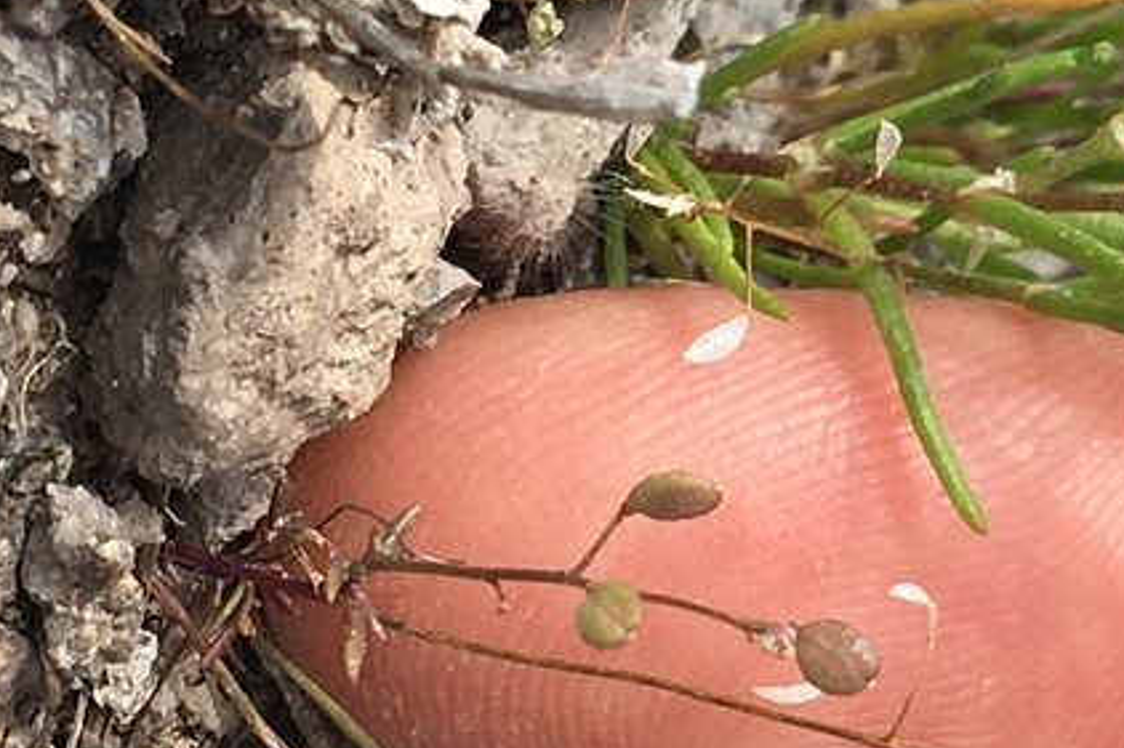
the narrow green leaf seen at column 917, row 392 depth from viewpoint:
6.6cm.
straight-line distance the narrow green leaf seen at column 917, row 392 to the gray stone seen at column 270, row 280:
1.8cm.
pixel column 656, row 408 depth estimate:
6.9cm.
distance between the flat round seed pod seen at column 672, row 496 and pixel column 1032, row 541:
1.4cm.
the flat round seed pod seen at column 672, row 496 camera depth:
6.0cm.
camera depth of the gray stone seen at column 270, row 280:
6.1cm.
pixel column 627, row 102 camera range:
5.1cm.
